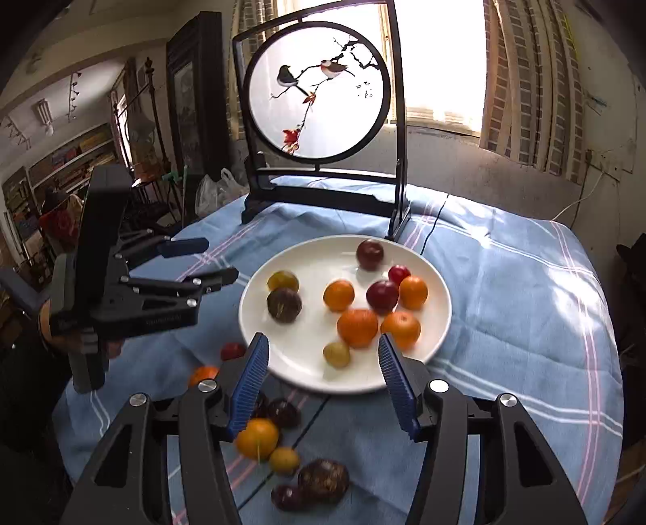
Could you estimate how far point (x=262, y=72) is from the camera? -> 36.1 cm
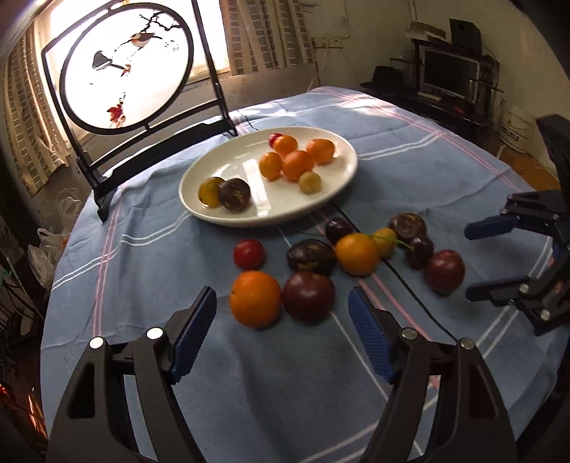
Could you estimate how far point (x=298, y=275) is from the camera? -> 16.5 cm
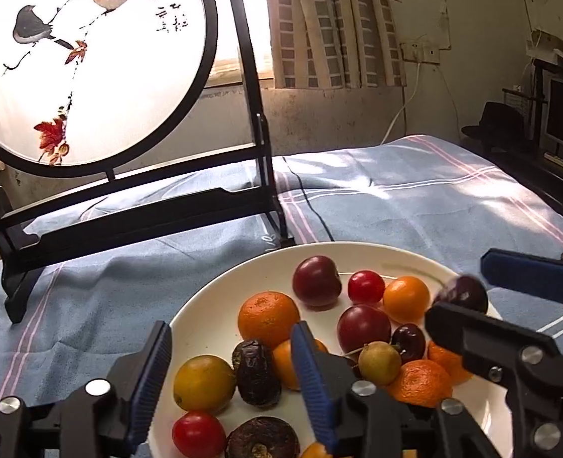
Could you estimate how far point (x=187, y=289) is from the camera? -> 29.9 cm
